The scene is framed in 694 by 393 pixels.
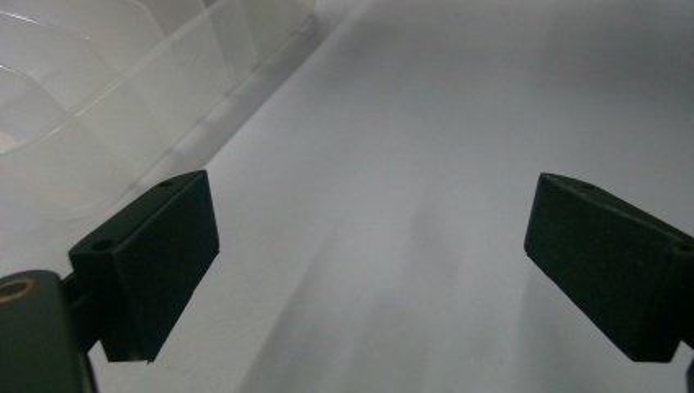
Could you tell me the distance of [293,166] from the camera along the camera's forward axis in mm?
178

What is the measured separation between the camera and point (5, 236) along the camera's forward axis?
161mm

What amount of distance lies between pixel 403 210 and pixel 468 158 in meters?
0.046

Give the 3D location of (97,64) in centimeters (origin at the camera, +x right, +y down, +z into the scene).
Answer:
(-13.1, -6.9, 18.4)

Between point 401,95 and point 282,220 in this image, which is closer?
point 282,220

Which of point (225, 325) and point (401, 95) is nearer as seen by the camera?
point (225, 325)

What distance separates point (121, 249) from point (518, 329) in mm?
126

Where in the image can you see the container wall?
[105,90]

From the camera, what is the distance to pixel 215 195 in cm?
16.9

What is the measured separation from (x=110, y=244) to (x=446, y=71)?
0.668ft

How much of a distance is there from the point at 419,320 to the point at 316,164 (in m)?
0.088

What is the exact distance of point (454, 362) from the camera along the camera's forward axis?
0.400 feet

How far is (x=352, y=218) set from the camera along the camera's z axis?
15.8 cm

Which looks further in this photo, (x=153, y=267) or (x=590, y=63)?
(x=590, y=63)

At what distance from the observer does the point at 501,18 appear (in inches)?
9.77

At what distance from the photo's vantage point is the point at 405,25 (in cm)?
24.9

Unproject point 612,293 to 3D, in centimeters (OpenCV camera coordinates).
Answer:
(5.4, 2.0, 7.2)

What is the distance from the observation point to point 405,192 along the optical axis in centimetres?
16.5
